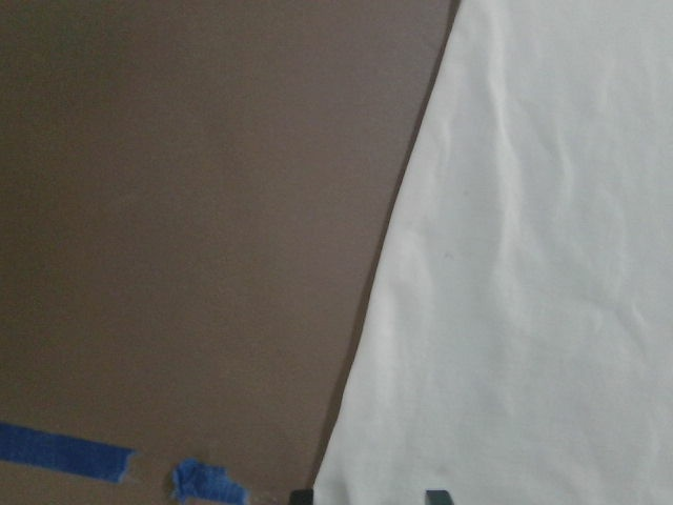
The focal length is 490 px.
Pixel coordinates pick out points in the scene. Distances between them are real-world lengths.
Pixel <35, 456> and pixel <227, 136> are 11.5 centimetres apart.
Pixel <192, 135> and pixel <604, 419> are 18.8 centimetres apart.
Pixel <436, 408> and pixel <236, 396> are 7.1 centimetres apart.
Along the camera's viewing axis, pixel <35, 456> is 14.3 centimetres out.
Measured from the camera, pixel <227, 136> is 16.7 centimetres away.
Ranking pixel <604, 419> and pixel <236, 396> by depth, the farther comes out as pixel <604, 419>.
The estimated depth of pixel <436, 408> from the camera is 17.5 centimetres.
